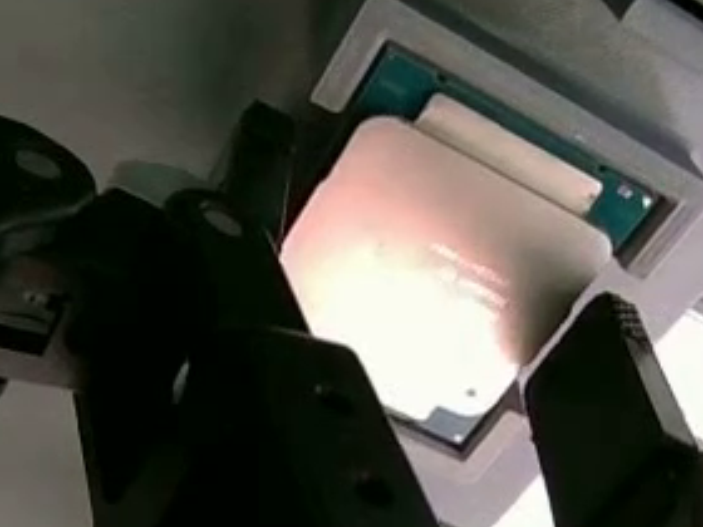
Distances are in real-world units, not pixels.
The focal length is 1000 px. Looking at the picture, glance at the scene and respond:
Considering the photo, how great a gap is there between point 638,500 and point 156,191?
0.231 ft

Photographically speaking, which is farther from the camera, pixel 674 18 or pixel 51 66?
pixel 51 66

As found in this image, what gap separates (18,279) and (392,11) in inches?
2.35

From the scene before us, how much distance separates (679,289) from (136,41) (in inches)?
3.74

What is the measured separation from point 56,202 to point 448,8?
66mm

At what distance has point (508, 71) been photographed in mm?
136

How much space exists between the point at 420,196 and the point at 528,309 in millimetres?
25

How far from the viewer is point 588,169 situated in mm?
144

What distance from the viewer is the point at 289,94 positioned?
0.15 m

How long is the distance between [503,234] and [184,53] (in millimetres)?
53

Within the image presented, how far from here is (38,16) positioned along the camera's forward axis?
0.472 feet

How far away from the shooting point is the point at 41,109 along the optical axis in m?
0.15

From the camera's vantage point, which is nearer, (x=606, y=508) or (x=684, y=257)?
(x=606, y=508)

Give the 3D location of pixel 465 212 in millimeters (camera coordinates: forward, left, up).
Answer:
(143, -16, 7)

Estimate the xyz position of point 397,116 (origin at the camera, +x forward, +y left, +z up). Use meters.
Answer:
(0.138, -0.006, 0.020)

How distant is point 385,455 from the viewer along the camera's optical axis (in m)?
0.09

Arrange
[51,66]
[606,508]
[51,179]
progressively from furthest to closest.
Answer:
[51,66] > [606,508] > [51,179]

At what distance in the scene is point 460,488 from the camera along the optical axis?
186mm

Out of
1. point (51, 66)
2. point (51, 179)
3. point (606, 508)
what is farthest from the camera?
point (51, 66)

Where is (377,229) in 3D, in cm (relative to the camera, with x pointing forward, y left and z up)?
(14.4, -0.4, 0.5)

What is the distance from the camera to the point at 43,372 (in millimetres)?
112

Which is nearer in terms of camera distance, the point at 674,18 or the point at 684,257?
the point at 674,18

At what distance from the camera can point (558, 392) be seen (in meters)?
0.15
